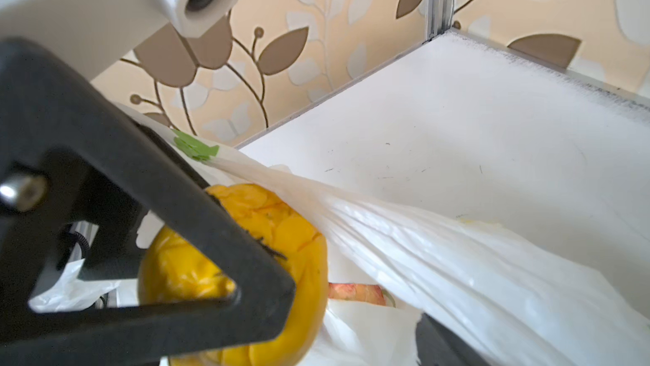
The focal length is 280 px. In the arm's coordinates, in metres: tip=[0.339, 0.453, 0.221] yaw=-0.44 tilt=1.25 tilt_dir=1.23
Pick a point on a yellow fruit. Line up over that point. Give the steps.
Yellow fruit: pixel (272, 225)
Going straight down, the gripper lands at: (284, 329)
Gap right in the picture ~ 0.004 m
Gap up in the picture ~ 0.019 m
Picture right, in the arm's axes = (cos(yaw), sin(yaw)) = (cos(-0.44), sin(-0.44)) = (0.905, -0.426)
Picture up, in the arm's axes = (-sin(yaw), cos(yaw)) = (0.426, 0.905)
Move = gap right * picture right + gap up * picture up = 0.004 * (0.905, -0.426) + 0.019 * (0.426, 0.905) = (0.012, 0.015) m
New position = tip + move = (0.339, 0.453) + (0.012, 0.015) = (0.351, 0.468) m
Distance to move = sqrt(0.012**2 + 0.015**2) = 0.019 m
Already lined up (within 0.02 m)? 0.019 < 0.02, so yes
